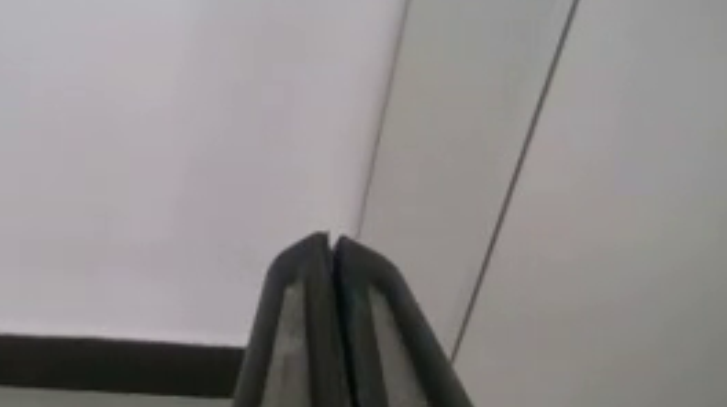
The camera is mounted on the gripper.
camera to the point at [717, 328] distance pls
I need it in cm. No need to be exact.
63 centimetres
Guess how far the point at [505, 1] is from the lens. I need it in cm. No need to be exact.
54 centimetres
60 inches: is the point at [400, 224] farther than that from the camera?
nope
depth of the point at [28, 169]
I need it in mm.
784 millimetres
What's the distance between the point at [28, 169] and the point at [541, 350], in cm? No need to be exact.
47 centimetres
